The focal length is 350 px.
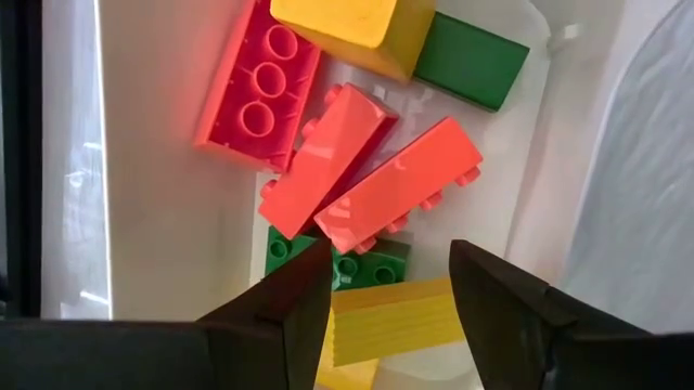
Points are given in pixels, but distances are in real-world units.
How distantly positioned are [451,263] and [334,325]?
0.050 m

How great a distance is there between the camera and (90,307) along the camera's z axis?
23.8 centimetres

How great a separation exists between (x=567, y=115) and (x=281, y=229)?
0.126 m

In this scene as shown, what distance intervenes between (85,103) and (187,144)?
0.418ft

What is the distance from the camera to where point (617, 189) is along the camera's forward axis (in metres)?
0.142

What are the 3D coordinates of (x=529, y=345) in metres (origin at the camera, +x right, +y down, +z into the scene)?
(0.033, 0.027, 0.064)

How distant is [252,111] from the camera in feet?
0.430

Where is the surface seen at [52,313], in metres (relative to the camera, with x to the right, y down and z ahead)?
(-0.213, 0.083, 0.249)

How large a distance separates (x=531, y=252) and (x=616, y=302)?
0.041 meters

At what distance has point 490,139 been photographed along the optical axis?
15.0cm

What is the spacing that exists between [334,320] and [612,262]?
120 millimetres

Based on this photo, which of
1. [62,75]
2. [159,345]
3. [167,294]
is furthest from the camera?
[62,75]

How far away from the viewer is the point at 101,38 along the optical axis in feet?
0.313

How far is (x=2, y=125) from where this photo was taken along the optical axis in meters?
0.205

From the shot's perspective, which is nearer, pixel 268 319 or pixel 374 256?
pixel 268 319

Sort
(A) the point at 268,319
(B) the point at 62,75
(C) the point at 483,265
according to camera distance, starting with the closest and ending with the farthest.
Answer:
(A) the point at 268,319, (C) the point at 483,265, (B) the point at 62,75

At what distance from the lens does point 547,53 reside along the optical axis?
0.139 metres

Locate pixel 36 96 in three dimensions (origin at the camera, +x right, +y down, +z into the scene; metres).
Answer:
(-0.191, -0.062, 0.211)

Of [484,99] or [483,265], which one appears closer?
[483,265]

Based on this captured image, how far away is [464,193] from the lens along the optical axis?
0.156m

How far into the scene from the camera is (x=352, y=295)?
0.134 metres

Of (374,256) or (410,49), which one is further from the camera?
(374,256)

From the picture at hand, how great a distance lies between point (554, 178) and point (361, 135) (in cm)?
8.5
